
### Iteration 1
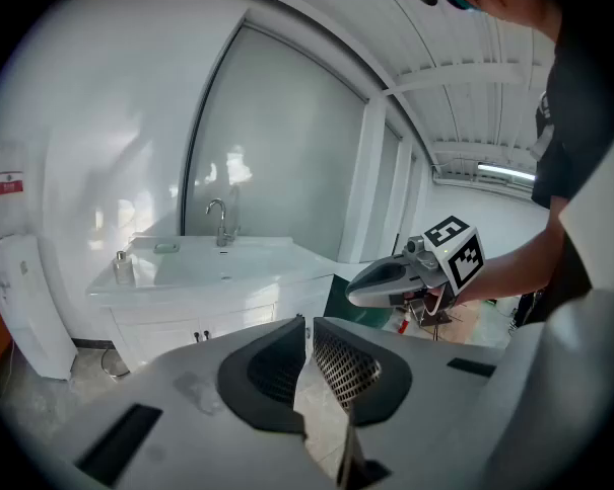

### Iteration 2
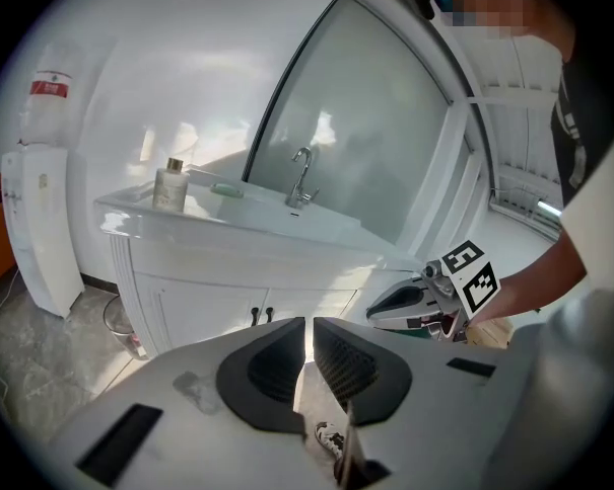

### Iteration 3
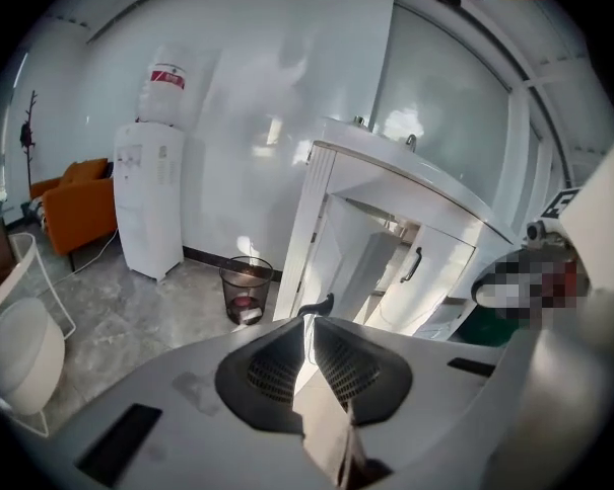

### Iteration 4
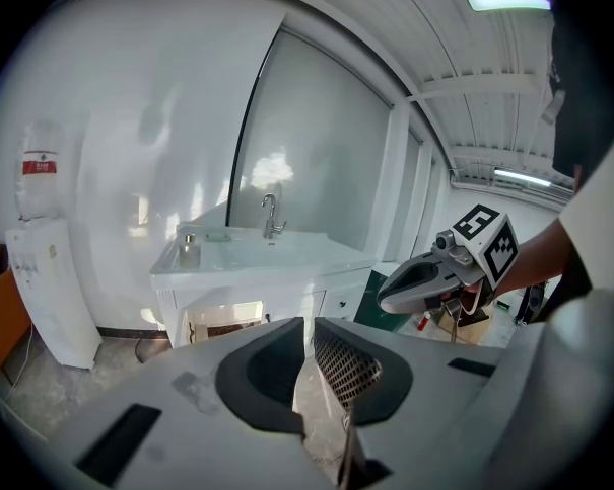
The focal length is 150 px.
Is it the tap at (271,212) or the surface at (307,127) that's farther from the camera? surface at (307,127)
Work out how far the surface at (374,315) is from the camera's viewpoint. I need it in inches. 46.3
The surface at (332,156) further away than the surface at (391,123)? no
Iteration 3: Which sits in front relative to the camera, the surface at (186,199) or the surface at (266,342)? surface at (266,342)
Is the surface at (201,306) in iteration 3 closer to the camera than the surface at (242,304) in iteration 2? no
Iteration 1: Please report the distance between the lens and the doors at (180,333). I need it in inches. 15.7
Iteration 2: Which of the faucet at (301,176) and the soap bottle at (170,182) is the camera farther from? faucet
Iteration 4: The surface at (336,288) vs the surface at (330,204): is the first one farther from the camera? no
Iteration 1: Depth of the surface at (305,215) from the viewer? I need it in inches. 52.6
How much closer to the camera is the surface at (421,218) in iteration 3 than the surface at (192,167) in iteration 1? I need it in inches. 15.2
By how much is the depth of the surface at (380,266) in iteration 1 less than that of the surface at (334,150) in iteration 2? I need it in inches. 24.0
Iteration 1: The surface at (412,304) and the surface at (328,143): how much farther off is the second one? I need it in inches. 42.2
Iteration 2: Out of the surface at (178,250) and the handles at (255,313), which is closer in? surface at (178,250)
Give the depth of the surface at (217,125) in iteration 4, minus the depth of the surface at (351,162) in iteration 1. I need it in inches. -35.6
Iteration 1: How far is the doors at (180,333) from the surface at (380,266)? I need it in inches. 25.3
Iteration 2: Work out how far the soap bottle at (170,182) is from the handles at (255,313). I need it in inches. 13.5
